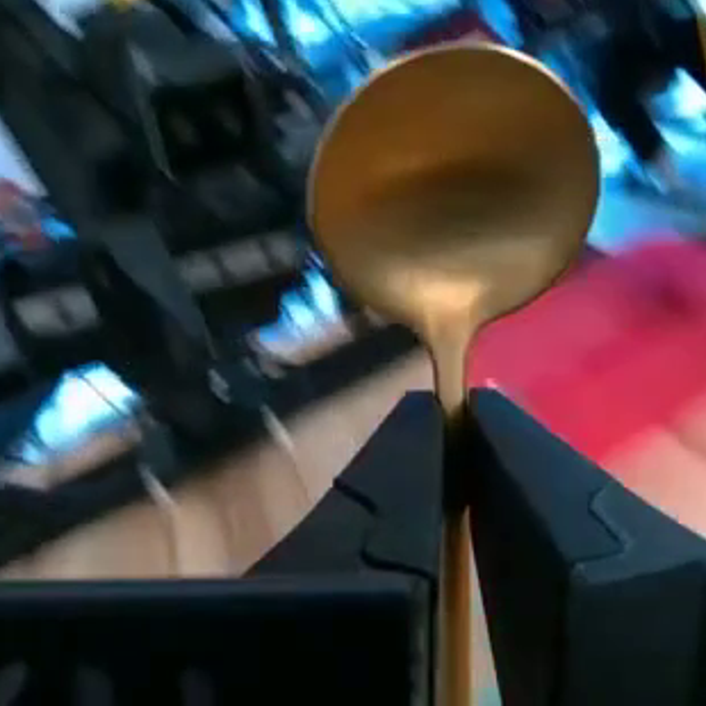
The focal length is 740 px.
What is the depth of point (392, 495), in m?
0.07
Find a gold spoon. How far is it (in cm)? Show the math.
Position in the image: (456, 171)
Edge pixels: (310, 181), (533, 295)
Apparent size = sqrt((533 - 310)^2 + (295 - 181)^2) = 250 px
Real size ≈ 3.8 cm
Depth = focal length * real size / apparent size = 740 * 3.8 / 250 = 11.2 cm
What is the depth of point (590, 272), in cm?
54.0
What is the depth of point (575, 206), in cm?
11.4
